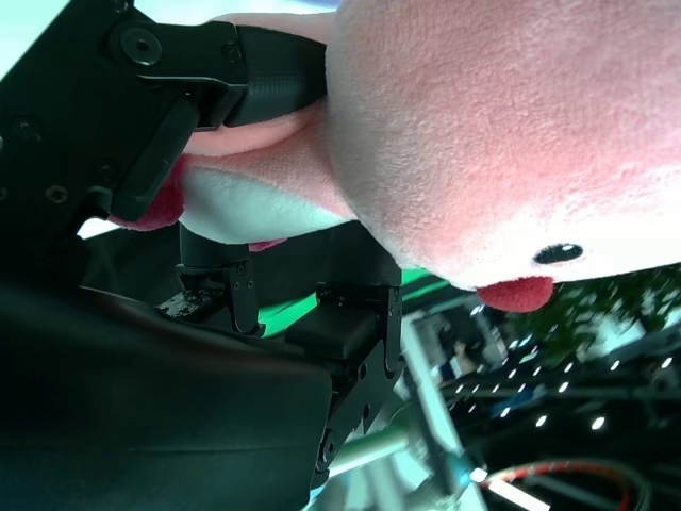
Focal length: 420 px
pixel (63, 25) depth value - 6.2 cm
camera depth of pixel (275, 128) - 8.1 cm
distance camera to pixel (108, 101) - 6.2 cm
